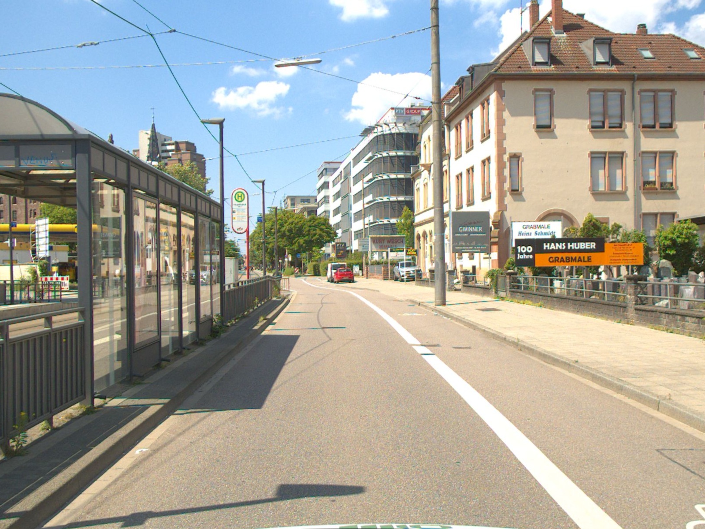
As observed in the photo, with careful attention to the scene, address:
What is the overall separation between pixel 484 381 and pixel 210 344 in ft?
18.4

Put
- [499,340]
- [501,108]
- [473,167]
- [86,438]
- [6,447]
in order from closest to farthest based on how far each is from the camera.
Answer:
[6,447]
[86,438]
[499,340]
[501,108]
[473,167]

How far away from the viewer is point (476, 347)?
45.5ft

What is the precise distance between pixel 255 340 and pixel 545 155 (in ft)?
94.2

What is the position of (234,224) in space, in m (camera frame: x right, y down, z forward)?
(-3.81, -1.23, 22.92)

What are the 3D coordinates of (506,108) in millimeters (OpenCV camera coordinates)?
(8550, -8283, 39487)

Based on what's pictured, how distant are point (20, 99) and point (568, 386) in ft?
23.3

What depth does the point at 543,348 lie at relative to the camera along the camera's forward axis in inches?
492

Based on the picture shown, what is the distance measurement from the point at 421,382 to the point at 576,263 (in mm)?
18735

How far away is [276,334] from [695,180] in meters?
32.8

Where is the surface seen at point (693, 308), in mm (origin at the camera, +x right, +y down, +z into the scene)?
(7450, 922, 15483)

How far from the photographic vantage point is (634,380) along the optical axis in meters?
8.96

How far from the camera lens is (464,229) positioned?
3958 centimetres

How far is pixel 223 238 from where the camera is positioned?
16372 mm

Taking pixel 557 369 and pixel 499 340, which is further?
pixel 499 340

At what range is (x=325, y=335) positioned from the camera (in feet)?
52.8

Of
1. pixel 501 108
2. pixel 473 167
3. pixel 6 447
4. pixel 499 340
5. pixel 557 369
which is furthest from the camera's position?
pixel 473 167

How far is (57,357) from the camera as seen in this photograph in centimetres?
627

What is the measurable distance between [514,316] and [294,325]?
5991mm

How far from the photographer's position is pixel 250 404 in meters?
7.91

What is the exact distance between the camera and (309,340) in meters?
15.0

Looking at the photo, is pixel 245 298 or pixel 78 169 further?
pixel 245 298

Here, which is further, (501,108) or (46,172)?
(501,108)
